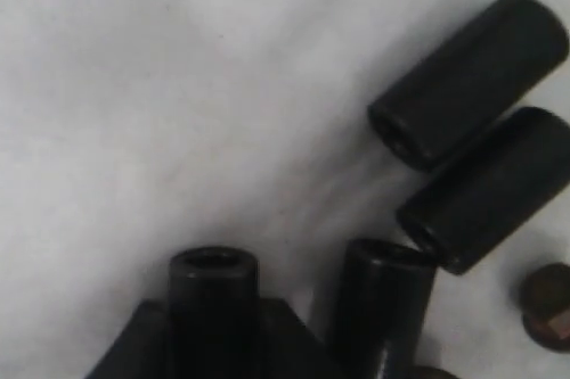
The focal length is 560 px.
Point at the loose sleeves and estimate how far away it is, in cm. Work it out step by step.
Location: (467, 83)
Opposite edges: (440, 45), (500, 115)
Span in the image = √((500 − 440)² + (115 − 45)²) = 92 px
Real span ≈ 1.7 cm
Distance from the camera = focal length × real span ÷ span in the image = 560 × 1.7 ÷ 92 = 10.3 cm
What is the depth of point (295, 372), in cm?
8.5
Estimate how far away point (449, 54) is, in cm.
10.6
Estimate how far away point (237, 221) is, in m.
0.125
